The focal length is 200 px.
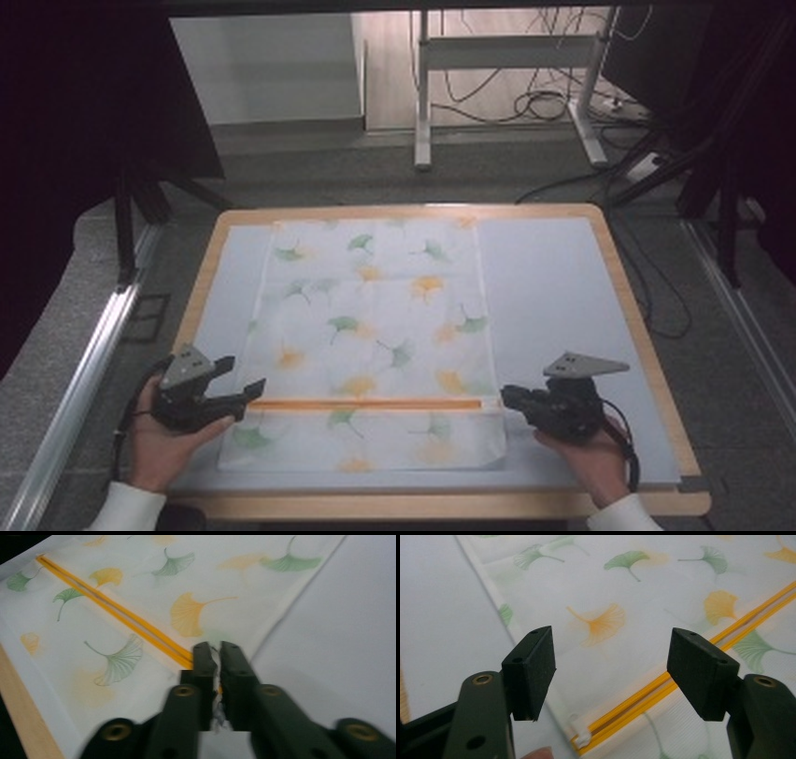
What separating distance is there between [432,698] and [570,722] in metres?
0.109

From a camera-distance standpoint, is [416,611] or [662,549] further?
[662,549]

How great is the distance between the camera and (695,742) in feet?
0.453

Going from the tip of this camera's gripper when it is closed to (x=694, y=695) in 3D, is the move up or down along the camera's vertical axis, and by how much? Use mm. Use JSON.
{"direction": "down", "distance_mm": 26}

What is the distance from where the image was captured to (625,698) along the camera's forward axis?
155 mm

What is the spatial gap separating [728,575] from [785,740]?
0.800 ft

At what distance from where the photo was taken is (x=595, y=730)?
0.141 metres

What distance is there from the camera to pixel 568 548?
0.268m

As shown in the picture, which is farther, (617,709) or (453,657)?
(453,657)

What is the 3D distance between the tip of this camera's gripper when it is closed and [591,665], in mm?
67

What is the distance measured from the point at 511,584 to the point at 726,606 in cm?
23.4

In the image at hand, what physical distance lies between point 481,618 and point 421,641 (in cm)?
5.3

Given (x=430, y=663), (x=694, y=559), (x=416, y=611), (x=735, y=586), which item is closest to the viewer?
(x=430, y=663)

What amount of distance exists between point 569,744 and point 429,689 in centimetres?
11.9

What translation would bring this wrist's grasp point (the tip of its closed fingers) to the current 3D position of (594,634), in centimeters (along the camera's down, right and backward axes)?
(-0.7, -0.8, -8.2)

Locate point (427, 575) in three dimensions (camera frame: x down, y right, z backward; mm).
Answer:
(-83, -197, -232)

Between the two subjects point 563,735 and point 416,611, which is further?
point 416,611

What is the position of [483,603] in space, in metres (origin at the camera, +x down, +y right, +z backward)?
(-0.045, -0.119, -0.210)

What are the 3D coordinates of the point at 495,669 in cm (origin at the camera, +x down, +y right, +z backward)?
(1.9, -8.6, -16.9)

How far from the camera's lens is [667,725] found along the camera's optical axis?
0.144 metres

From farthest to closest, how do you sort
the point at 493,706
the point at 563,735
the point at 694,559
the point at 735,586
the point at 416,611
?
the point at 694,559, the point at 735,586, the point at 416,611, the point at 563,735, the point at 493,706

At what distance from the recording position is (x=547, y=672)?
9.6 centimetres

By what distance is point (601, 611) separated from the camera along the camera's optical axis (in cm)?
20.6

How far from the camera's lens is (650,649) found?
0.595 feet

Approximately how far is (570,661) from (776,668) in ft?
0.574

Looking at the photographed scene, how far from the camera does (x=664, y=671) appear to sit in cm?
16.9

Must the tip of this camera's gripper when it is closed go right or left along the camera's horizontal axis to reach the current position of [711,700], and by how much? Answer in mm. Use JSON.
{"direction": "right", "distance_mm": 40}
